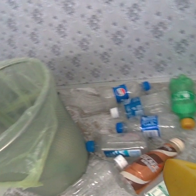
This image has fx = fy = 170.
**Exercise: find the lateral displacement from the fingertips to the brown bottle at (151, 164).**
158 millimetres to the right or so.

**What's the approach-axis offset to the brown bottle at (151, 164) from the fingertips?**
About 203 millimetres along the axis.

